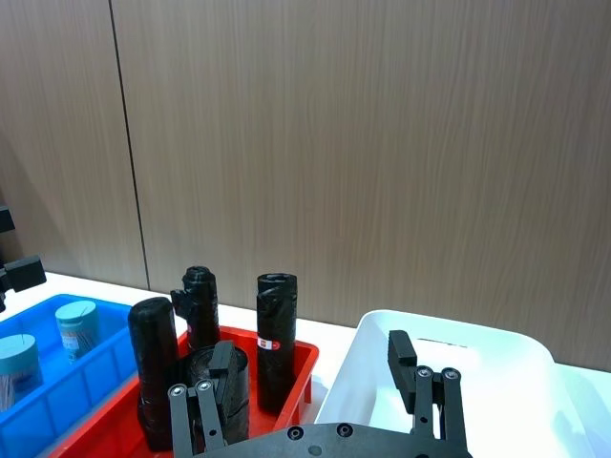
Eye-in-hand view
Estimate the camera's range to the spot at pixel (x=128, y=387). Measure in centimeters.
38.6 centimeters

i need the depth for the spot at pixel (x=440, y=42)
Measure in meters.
0.469 meters

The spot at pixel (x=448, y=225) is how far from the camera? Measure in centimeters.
53.2 centimeters

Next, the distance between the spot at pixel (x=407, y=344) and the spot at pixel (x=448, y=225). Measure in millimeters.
421 millimeters

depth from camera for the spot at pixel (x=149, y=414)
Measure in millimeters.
377 millimeters

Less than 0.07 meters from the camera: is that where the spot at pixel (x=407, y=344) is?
No

